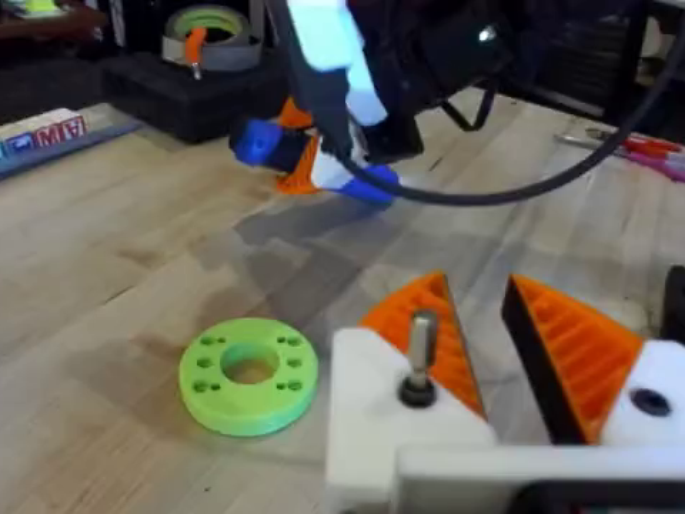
proximity winner the lime-green disc at column 250, row 374 vs point column 144, row 203: The lime-green disc at column 250, row 374
proximity winner point column 190, row 43 vs point column 83, row 94: Point column 190, row 43
proximity winner point column 144, row 406 vs point column 194, row 257: Point column 144, row 406
proximity winner point column 662, row 300 vs point column 70, row 373: Point column 70, row 373
the lime-green disc at column 250, row 374 distance from point column 144, row 406: 0.068 m
